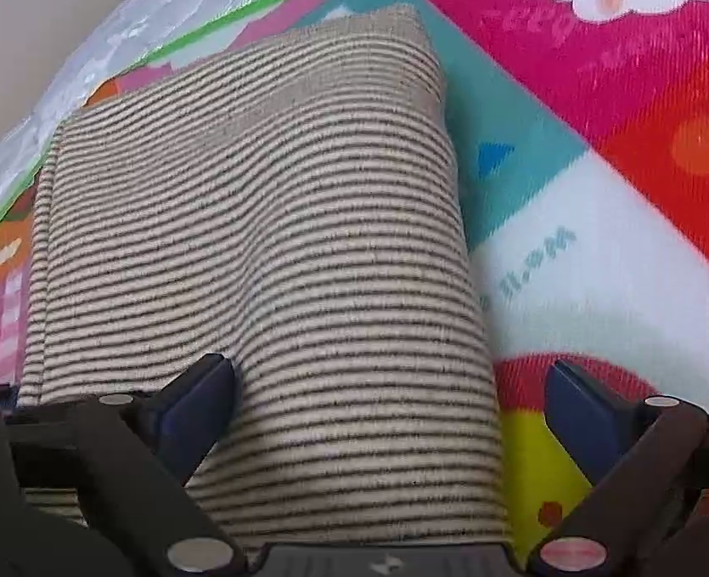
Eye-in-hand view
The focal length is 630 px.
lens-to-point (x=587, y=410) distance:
0.107 m
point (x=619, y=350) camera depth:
0.149 m
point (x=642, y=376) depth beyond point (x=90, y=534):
0.081 m
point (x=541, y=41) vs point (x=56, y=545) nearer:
point (x=56, y=545)
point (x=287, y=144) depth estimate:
0.164 m
